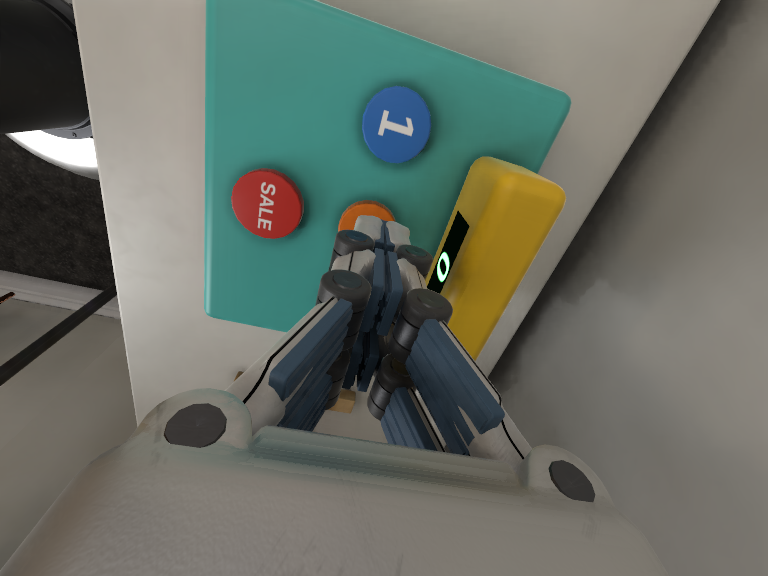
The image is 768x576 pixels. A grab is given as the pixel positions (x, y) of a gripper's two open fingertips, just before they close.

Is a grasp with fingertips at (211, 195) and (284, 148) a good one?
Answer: No

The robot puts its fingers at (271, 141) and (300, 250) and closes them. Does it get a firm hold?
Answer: Yes

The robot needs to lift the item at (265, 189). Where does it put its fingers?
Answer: [[225, 161], [309, 239]]

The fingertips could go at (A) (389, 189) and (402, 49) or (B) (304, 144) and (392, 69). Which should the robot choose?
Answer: A

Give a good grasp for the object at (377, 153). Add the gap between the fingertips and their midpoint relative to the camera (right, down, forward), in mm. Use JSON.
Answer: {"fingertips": [[353, 160], [442, 87]], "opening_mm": 58, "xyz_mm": [6, -86, 172]}

